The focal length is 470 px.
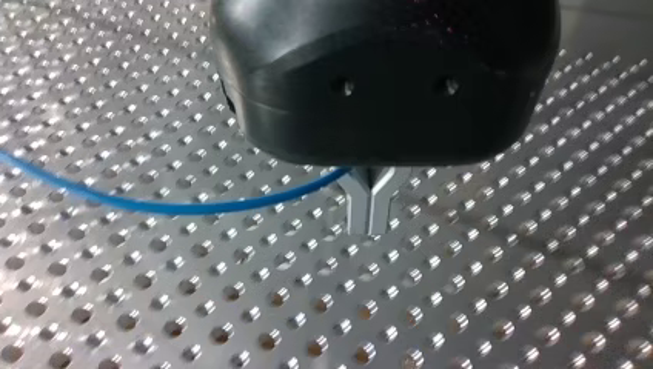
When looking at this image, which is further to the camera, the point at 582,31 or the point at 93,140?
the point at 582,31

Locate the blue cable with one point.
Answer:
(170, 208)

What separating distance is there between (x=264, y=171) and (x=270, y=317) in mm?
85

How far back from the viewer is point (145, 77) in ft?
0.989

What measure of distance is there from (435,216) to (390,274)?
0.044 metres

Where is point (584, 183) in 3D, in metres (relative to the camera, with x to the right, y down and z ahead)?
(0.144, -0.006, 0.266)

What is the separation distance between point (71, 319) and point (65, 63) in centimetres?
18.6

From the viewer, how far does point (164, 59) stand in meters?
0.315

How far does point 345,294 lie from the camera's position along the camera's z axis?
213mm

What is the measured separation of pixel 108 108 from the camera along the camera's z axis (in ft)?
0.924

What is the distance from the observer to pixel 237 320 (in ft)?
0.664

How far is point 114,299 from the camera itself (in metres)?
0.206

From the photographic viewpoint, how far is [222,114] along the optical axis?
28.4 cm

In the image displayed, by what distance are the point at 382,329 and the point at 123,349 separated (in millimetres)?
108

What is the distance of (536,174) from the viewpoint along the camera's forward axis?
26.8cm

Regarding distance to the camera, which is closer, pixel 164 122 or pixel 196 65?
pixel 164 122

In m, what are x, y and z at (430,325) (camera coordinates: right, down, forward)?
(0.044, 0.057, 0.206)

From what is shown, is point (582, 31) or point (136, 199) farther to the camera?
point (582, 31)
